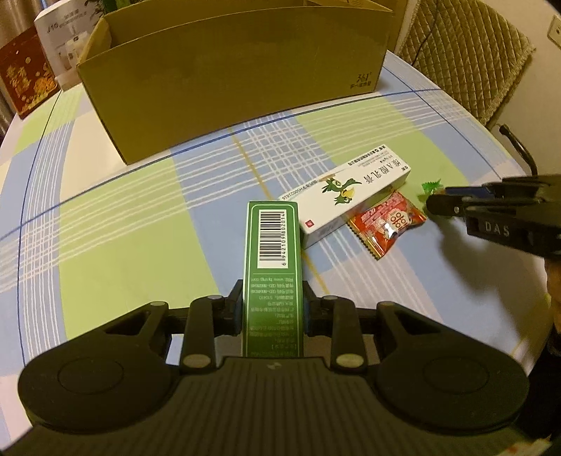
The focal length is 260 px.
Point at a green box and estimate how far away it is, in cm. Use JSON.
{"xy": [273, 331], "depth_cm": 11.7}
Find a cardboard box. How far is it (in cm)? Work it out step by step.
Location: (343, 192)
Endpoints: (335, 167), (359, 213)
Apparent size = sqrt((359 - 335)^2 + (213 - 167)^2) = 52 px
True size: about 4.3 cm
Depth = focal length * true size / apparent size = 260 * 4.3 / 52 = 21.5 cm
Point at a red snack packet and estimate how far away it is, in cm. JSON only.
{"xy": [378, 227], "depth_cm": 20.4}
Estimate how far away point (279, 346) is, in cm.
11.4
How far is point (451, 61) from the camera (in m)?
0.58
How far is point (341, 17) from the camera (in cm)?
19.8
